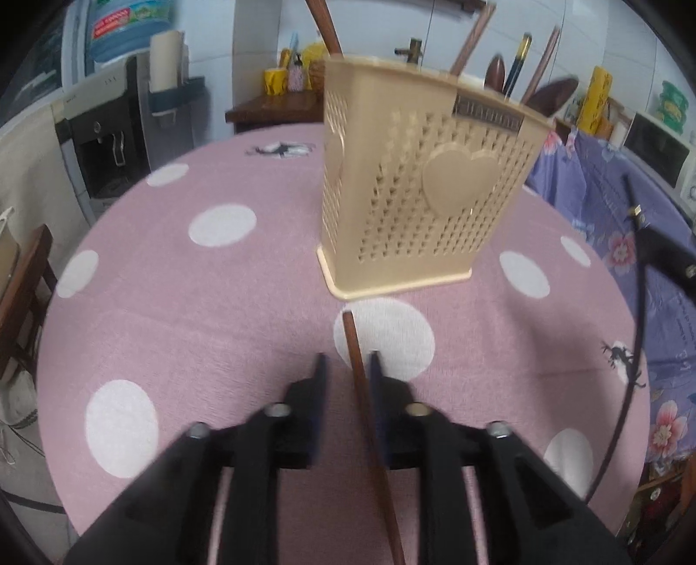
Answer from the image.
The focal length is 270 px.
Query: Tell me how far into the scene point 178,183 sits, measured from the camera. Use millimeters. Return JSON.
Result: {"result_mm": 284}
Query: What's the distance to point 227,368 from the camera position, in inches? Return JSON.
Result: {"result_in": 5.8}
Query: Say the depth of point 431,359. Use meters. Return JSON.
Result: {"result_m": 0.170}
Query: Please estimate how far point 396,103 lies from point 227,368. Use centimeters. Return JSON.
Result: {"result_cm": 16.8}
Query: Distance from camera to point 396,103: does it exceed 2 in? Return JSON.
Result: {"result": true}
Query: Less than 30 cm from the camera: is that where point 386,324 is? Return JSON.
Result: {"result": true}
